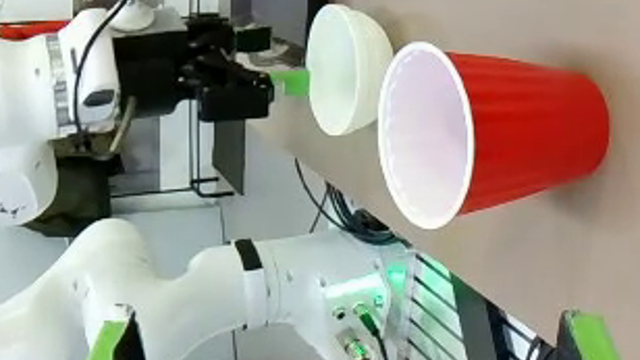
Would the horizontal pixel coordinate of the centre be smaller than that of the red cup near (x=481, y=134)?
yes
Was the camera aimed too far right to have the red cup centred?
no
